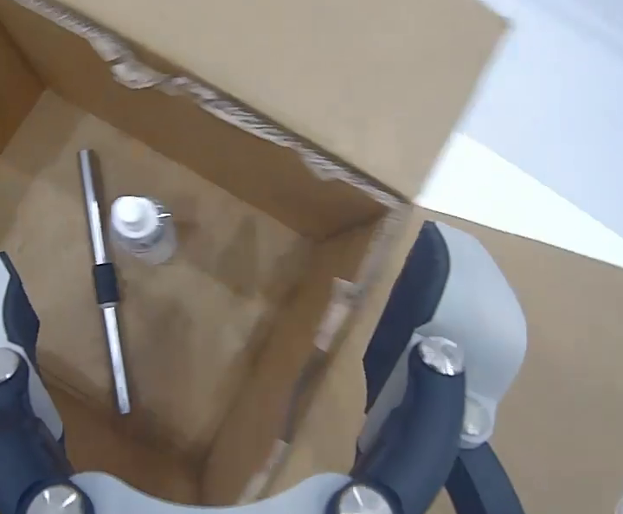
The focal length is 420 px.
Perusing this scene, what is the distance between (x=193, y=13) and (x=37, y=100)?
0.696ft

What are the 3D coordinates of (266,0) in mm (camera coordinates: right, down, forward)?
(-24, -140, 217)

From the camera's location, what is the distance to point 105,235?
0.33 meters

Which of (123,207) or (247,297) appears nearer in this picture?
(123,207)

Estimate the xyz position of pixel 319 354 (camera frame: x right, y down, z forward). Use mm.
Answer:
(2, 54, 228)

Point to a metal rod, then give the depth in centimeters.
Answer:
[104,283], 31.8 centimeters

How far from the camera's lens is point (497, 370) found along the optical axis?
3.40 inches

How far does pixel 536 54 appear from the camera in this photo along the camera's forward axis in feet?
4.29

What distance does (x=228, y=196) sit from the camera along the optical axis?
0.36 metres

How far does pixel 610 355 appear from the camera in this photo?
20.1cm

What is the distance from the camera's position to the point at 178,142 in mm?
300

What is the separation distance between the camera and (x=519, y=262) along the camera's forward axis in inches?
8.90

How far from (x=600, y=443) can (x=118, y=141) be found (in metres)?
0.37

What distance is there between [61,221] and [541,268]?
1.116ft

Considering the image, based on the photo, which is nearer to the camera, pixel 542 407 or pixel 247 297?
pixel 542 407

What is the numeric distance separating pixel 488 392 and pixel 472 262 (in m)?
0.03

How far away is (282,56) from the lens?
8.67 inches

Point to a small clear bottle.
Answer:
(139, 230)

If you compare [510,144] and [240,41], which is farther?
[510,144]
